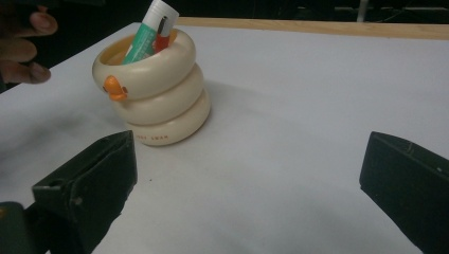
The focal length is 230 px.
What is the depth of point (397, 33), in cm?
37.0
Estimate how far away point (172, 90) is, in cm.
21.3
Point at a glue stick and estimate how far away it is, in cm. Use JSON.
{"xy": [141, 50], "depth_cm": 20.0}
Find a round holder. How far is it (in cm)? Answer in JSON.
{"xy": [154, 87], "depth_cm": 20.1}
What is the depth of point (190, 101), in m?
0.229
